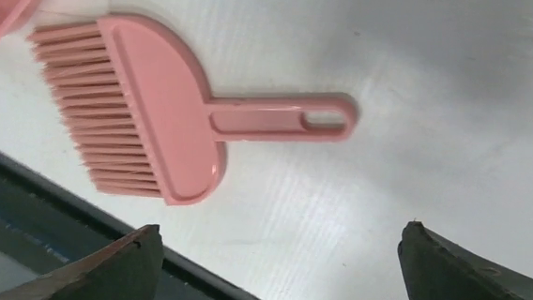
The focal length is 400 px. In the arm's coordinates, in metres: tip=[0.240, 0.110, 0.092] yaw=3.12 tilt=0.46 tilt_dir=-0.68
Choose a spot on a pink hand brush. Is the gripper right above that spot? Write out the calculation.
Pink hand brush: pixel (147, 121)
Where the gripper would land: (335, 135)
Error right in the picture ~ -0.119 m
Error up in the picture ~ -0.013 m (measured parallel to the ground, though from here the point appears above the landing spot)
Picture right, in the arm's axes = (cos(yaw), sin(yaw)) = (cos(3.12), sin(3.12)) = (-1.000, 0.022)
Picture up, in the arm's axes = (-sin(yaw), cos(yaw)) = (-0.022, -1.000)
Move = error right * picture right + error up * picture up = -0.119 * (-1.000, 0.022) + (-0.013) * (-0.022, -1.000) = (0.119, 0.010) m
Target = tip + move = (0.240, 0.110) + (0.119, 0.010) = (0.359, 0.120) m
Distance to move = sqrt(0.119**2 + 0.010**2) = 0.119 m
Lined up (within 0.02 m)? 0.119 >= 0.02, so no
